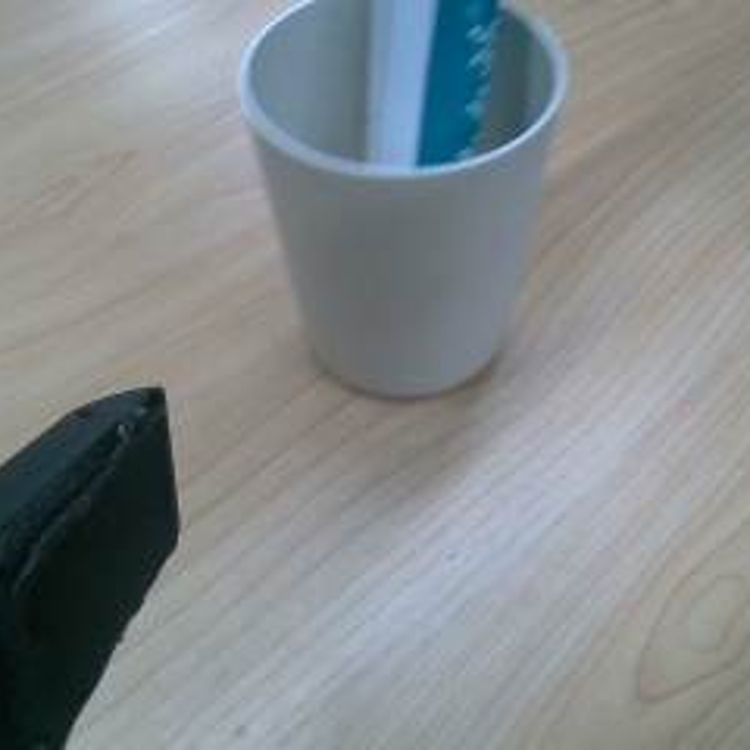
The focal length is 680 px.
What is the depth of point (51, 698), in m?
0.07
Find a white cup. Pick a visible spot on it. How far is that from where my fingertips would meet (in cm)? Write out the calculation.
Where the fingertips would meet: at (461, 420), depth ≈ 11.4 cm
White cup: at (404, 239), depth ≈ 15.3 cm
Ahead = object depth - fingertip depth = 15.3 - 11.4 = 3.9 cm
Right of the fingertips ≈ -0.9 cm
Down from the fingertips ≈ -3.8 cm
Straight-line distance = √(ahead² + right² + down²) = √(3.9² + (-0.9)² + (-3.8)²) = 5.5 cm
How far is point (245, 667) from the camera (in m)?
0.18
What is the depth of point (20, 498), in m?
0.06
